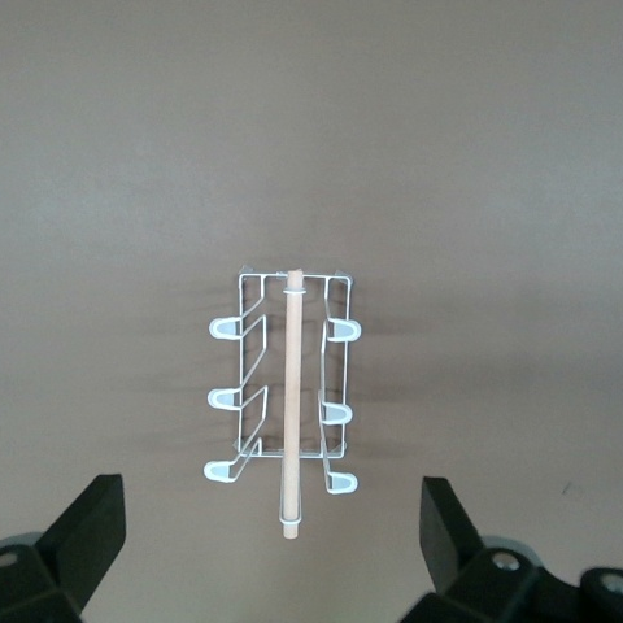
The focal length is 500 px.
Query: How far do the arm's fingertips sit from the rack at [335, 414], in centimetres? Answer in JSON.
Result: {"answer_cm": 31.0}
